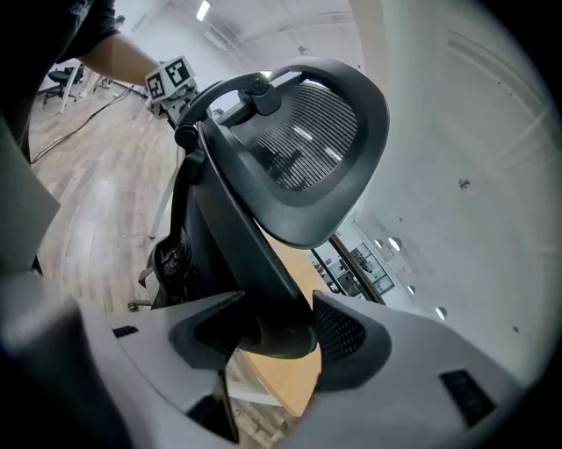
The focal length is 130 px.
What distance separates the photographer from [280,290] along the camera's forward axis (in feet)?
0.293

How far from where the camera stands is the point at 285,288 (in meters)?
0.089
